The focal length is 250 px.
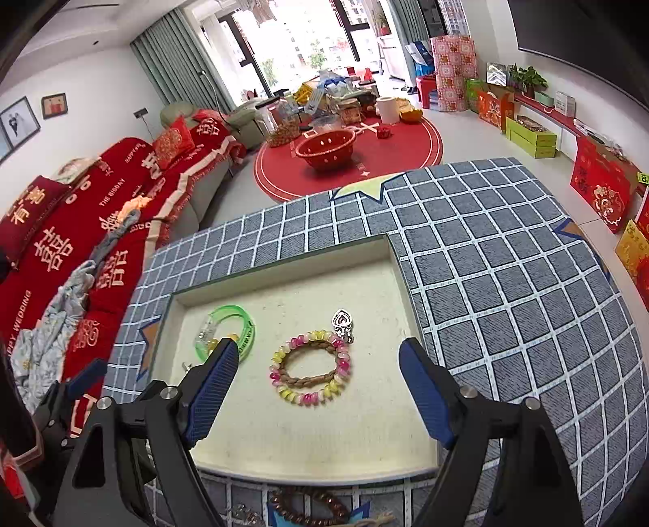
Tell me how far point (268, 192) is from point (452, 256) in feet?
1.96

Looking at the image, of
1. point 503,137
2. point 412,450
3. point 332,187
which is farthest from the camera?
point 503,137

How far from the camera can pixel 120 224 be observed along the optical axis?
1.02m

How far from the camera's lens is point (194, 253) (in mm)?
416

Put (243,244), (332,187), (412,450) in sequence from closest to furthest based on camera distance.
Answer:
(412,450), (243,244), (332,187)

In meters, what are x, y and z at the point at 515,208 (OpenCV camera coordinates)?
(0.254, -0.087, 0.237)

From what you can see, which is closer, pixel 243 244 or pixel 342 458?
pixel 342 458

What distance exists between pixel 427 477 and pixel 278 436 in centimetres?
12.7

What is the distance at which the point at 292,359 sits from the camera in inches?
8.70

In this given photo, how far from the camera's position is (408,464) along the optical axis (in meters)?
0.14

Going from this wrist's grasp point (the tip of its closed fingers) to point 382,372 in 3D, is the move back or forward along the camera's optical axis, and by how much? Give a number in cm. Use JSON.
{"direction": "forward", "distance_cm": 6.1}

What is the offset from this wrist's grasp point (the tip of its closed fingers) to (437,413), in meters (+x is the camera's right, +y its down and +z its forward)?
(0.040, 0.010, -0.060)

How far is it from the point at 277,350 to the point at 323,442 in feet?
0.33

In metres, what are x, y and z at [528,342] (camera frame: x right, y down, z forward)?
(0.183, 0.057, 0.154)

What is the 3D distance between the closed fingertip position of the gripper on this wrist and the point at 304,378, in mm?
88

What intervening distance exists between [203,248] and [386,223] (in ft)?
1.03

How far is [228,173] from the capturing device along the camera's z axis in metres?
1.97

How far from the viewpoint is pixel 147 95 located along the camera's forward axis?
1.89 metres

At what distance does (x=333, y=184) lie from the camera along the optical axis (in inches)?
24.07

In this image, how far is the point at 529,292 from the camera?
0.18 meters

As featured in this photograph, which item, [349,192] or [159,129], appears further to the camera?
[159,129]

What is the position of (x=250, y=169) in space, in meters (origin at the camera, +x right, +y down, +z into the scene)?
(-0.611, -0.968, 2.042)

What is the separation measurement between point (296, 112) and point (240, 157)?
125.7 cm

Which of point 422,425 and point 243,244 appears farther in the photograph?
point 243,244

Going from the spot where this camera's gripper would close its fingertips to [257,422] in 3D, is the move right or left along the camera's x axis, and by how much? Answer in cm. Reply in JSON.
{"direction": "left", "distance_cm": 5.6}

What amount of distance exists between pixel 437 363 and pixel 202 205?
5.315 ft

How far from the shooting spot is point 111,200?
121.5 cm
